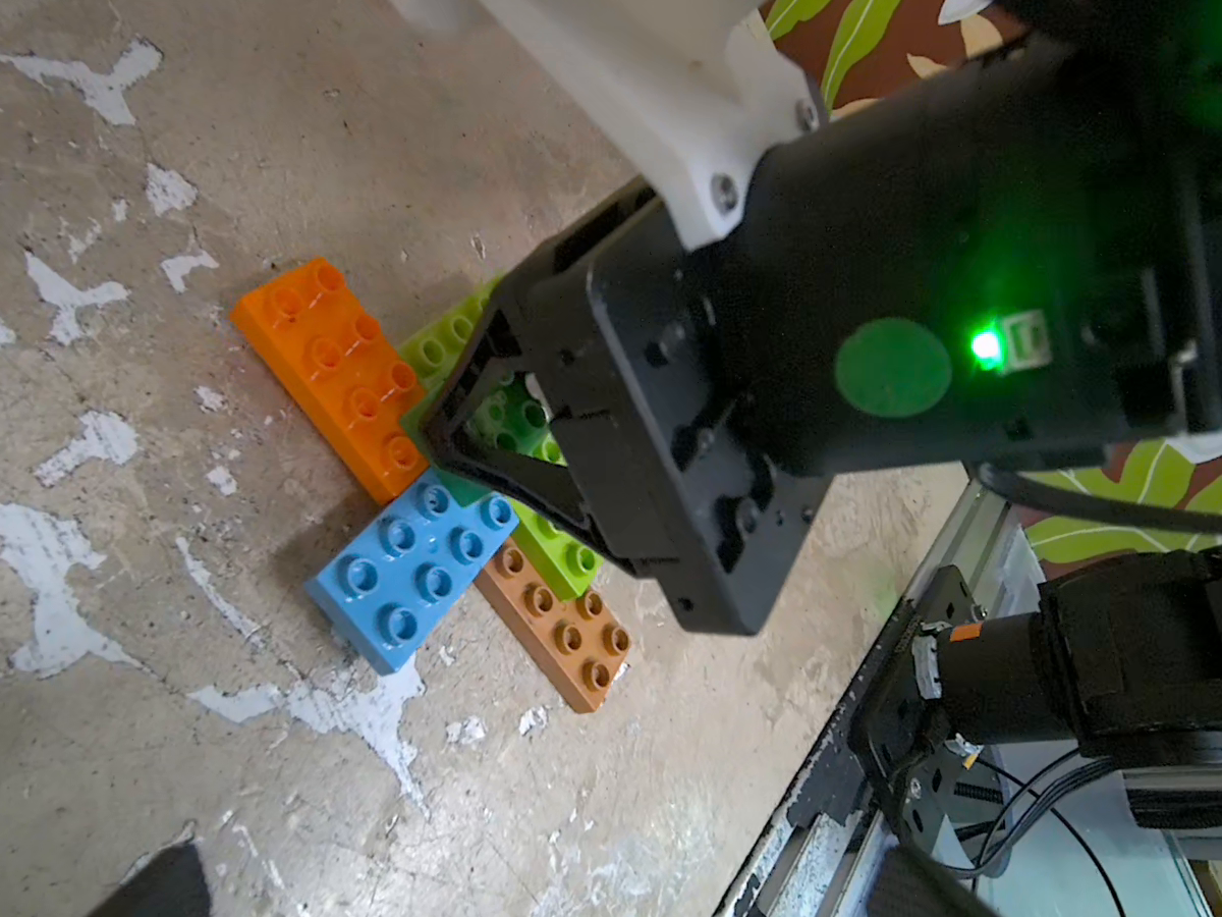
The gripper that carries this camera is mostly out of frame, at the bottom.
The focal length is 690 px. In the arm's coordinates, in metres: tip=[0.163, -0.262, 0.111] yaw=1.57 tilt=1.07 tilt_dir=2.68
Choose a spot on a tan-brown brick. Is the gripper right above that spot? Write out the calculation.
Tan-brown brick: pixel (562, 630)
Spot straight below the gripper: (282, 867)
Offset right in the picture ≈ 0.079 m
Offset up in the picture ≈ 0.066 m
Picture right, in the arm's axes = (cos(yaw), sin(yaw)) = (cos(1.57), sin(1.57)) = (0.001, 1.000)
Picture up, in the arm's axes = (-sin(yaw), cos(yaw)) = (-1.000, 0.001)
Move = offset right × picture right + offset up × picture up = 0.079 × (0.001, 1.000) + 0.066 × (-1.000, 0.001) = (-0.066, 0.079) m
Goal = tip + move = (0.163, -0.262) + (-0.066, 0.079) = (0.097, -0.183) m
Distance to move = √((-0.066)² + 0.079²) = 0.103 m
Lined up (within 0.02 m)? 0.103 ≥ 0.02, so no
